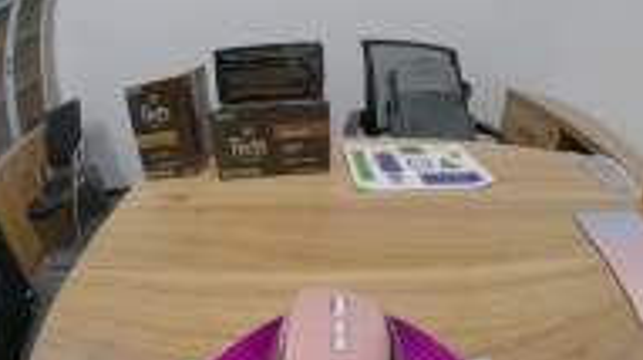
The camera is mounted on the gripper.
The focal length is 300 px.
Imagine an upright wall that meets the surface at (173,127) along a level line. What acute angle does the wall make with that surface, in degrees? 1 degree
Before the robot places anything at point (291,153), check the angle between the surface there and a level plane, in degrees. 90 degrees
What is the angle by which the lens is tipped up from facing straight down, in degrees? 60 degrees
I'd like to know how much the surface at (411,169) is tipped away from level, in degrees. 1 degree
